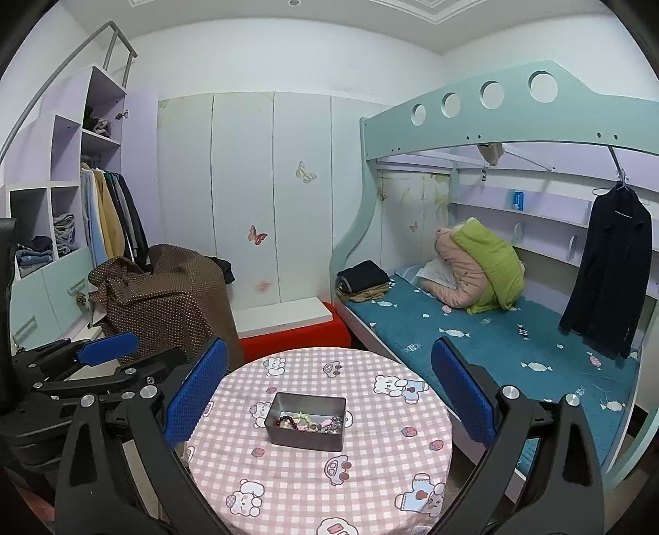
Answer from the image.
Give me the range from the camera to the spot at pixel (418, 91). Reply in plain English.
Its depth is about 168 centimetres.
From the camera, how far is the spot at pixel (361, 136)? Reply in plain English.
It's roughly 162 centimetres from the lens.
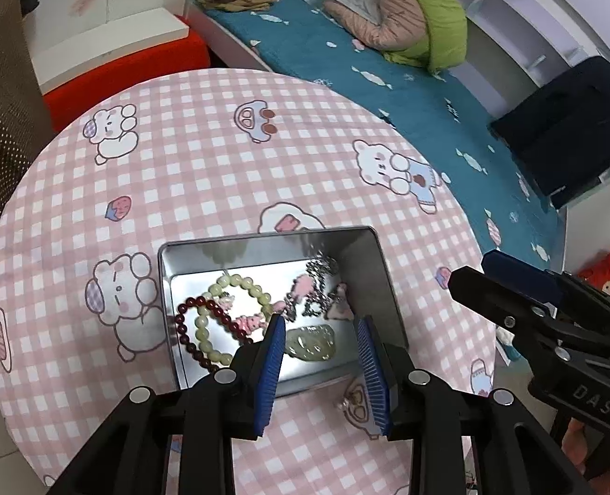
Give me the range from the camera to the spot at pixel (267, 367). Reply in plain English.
Its depth is about 9 centimetres.
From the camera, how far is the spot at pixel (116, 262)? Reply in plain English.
It's roughly 19 centimetres from the lens.
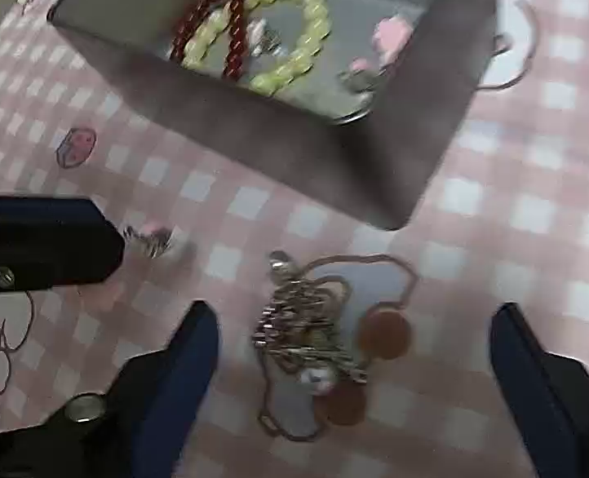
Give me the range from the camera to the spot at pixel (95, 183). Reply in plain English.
Its depth is about 21 centimetres.
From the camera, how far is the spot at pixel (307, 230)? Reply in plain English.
It's roughly 17 centimetres from the lens.
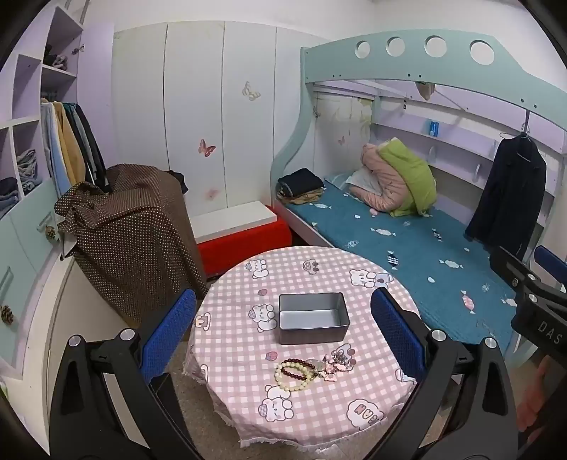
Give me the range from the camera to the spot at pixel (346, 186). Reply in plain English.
Its depth is about 180 centimetres.
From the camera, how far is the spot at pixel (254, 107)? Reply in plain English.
It's roughly 137 centimetres from the lens.
